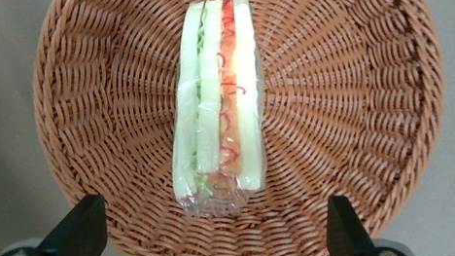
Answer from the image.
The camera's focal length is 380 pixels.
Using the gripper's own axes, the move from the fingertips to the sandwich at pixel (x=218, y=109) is 0.005 metres to the left, 0.025 metres up and 0.064 metres forward.
